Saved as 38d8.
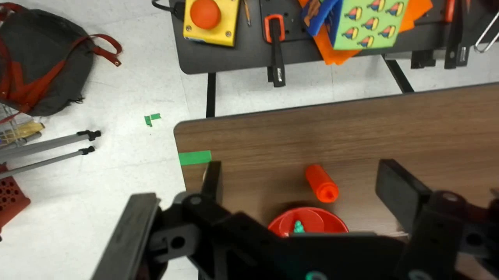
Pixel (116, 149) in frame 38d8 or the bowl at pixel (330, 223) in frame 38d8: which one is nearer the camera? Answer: The nearer one is the bowl at pixel (330, 223) in frame 38d8.
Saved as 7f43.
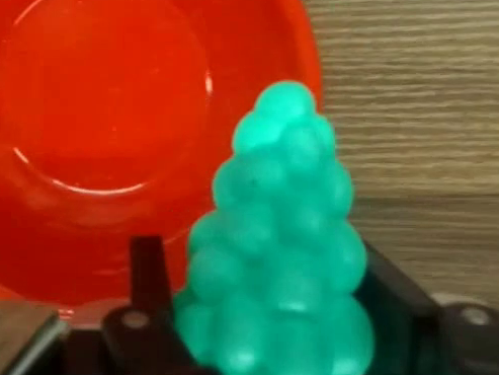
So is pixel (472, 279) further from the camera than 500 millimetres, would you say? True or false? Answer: False.
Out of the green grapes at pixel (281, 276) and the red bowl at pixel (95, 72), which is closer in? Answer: Should be the green grapes.
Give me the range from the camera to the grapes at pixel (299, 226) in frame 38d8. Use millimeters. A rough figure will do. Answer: That's 563 millimetres.
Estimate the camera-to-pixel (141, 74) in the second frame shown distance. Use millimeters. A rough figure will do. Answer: 306 millimetres from the camera.
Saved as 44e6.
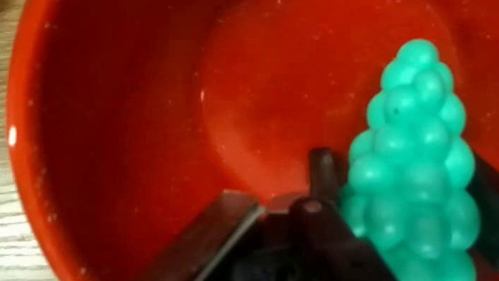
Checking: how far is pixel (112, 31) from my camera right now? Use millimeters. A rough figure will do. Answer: Around 136 millimetres.
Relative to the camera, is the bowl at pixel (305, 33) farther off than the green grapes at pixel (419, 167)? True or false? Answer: True.
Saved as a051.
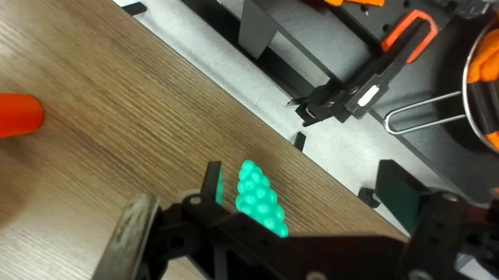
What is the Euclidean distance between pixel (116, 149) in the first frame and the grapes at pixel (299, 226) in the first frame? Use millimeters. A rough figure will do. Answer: Close to 1054 millimetres.
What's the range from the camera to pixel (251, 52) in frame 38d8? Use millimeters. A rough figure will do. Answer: Close to 471 millimetres.
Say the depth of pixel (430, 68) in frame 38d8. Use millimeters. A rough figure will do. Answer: Roughly 1176 millimetres from the viewpoint.
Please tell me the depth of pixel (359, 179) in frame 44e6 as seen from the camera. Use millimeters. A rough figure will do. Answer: 146 millimetres from the camera.
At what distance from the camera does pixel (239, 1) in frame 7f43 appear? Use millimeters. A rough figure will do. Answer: I'd say 274 millimetres.
